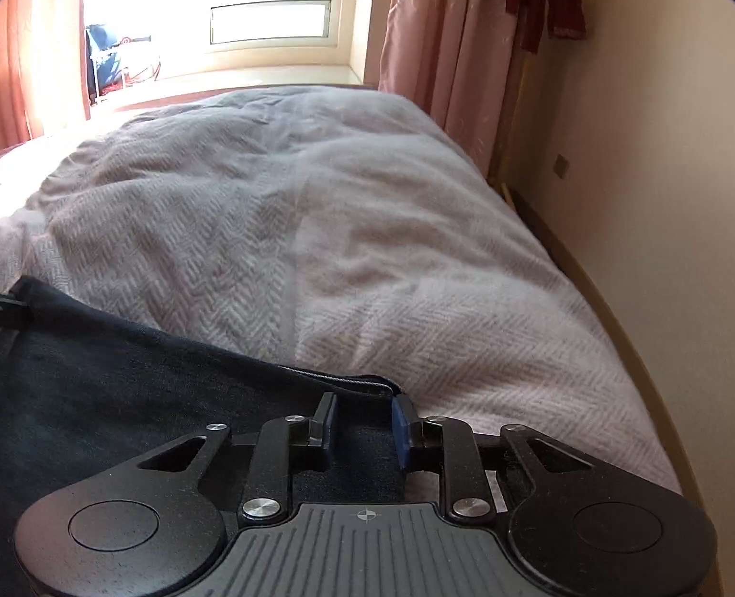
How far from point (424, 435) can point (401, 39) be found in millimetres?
1272

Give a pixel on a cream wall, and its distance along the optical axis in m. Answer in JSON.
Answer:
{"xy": [654, 178], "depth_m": 0.727}

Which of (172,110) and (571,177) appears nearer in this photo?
(172,110)

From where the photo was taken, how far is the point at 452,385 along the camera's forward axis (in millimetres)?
159

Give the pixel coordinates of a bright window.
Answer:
[270,25]

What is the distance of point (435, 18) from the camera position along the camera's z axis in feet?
3.00

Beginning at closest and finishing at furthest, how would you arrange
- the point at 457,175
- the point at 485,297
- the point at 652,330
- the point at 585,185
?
the point at 485,297 < the point at 457,175 < the point at 652,330 < the point at 585,185

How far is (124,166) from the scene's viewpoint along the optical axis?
1.245 ft

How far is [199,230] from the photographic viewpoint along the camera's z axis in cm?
26.7

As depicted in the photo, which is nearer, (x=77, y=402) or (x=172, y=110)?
(x=77, y=402)

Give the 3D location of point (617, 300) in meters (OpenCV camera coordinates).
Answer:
(0.804, -0.004, 0.941)

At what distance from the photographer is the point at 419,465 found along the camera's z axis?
85 mm

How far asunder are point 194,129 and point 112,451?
1.646ft

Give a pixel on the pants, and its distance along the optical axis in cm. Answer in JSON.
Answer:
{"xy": [103, 370], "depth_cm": 12.2}

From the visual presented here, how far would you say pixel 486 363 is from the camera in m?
0.17

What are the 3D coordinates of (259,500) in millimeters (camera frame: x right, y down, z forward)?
(-20, 37, 56)

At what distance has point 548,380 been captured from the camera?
0.508 ft

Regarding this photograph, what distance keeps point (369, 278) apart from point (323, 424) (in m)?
0.14

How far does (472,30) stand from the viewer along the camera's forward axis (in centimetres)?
92.0

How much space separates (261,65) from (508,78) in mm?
1356
